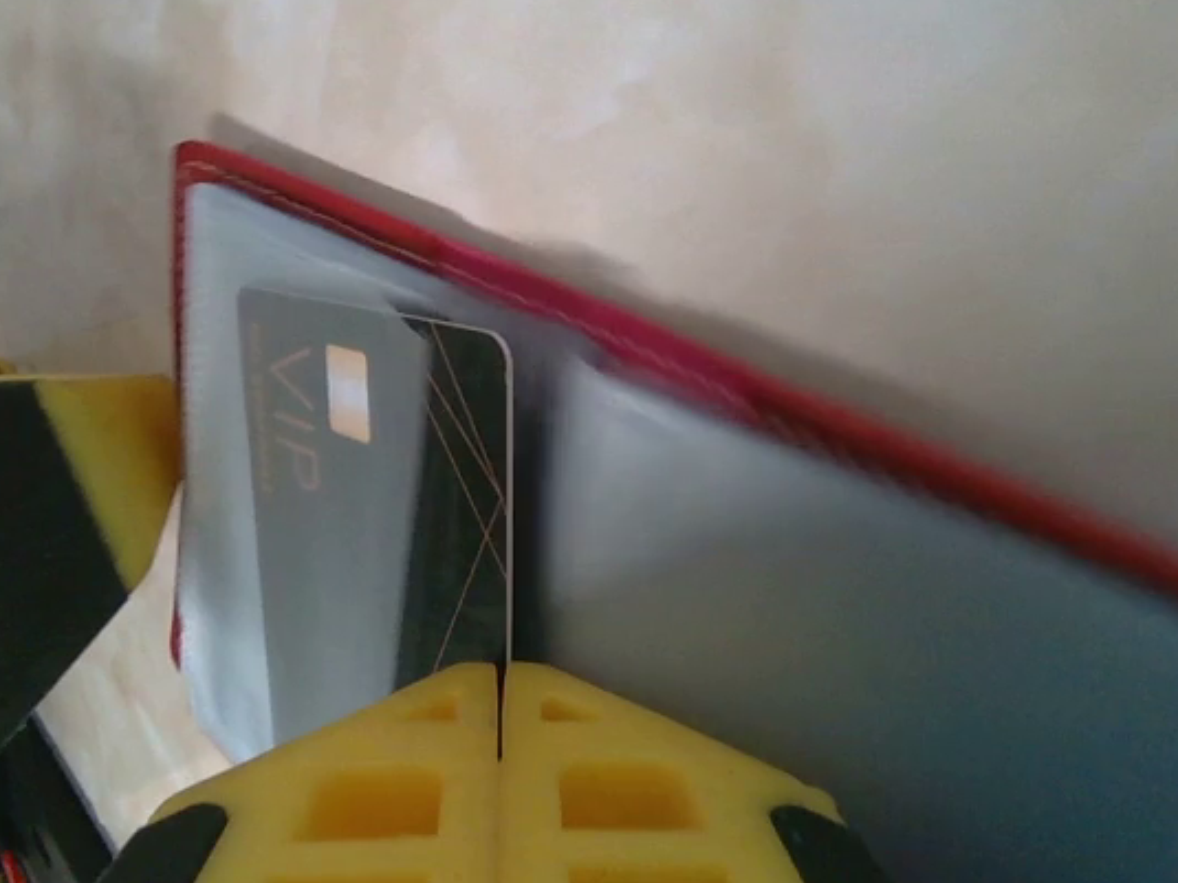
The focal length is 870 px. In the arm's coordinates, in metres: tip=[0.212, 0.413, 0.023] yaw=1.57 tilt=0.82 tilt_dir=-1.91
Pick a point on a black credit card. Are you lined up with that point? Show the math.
Black credit card: pixel (377, 408)
Where the gripper would land, going straight down: (561, 678)
Error right in the picture ≈ -0.028 m
Error up in the picture ≈ 0.028 m
Picture right, in the arm's axes = (cos(yaw), sin(yaw)) = (cos(1.57), sin(1.57)) = (0.001, 1.000)
Picture up, in the arm's axes = (-sin(yaw), cos(yaw)) = (-1.000, 0.001)
Move = error right × picture right + error up × picture up = -0.028 × (0.001, 1.000) + 0.028 × (-1.000, 0.001) = (-0.028, -0.028) m
New position = tip + move = (0.212, 0.413) + (-0.028, -0.028) = (0.184, 0.385) m
Distance to move = √((-0.028)² + (-0.028)²) = 0.040 m
Lined up (within 0.02 m)? 0.040 ≥ 0.02, so no
